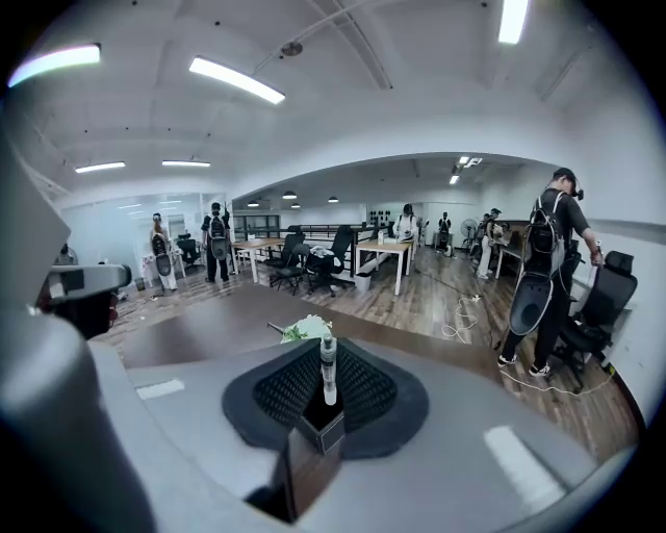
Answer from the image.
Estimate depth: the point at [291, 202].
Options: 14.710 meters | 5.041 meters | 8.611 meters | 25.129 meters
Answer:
5.041 meters
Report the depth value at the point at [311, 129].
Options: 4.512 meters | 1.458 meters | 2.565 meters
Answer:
2.565 meters
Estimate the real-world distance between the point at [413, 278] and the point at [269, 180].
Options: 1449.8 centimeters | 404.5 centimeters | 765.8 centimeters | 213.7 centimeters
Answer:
404.5 centimeters
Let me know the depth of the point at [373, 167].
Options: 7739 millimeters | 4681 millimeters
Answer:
4681 millimeters
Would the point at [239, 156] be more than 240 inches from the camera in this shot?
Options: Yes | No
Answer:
No
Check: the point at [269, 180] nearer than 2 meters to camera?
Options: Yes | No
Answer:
No
